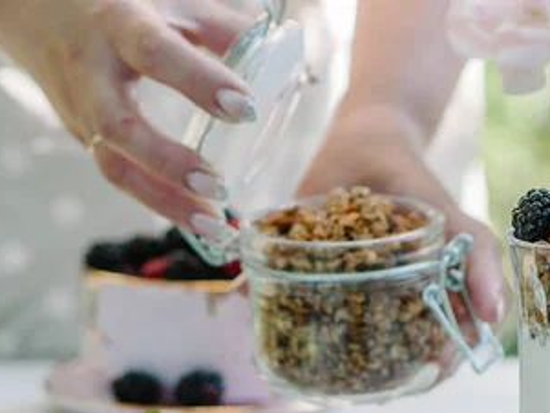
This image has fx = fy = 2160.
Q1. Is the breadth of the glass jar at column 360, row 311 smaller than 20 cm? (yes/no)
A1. Yes.

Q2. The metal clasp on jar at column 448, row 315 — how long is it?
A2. 6.1 cm.

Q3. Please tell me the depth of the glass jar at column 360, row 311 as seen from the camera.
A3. 99.7 cm.

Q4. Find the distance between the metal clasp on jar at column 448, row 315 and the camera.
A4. 100.9 cm.

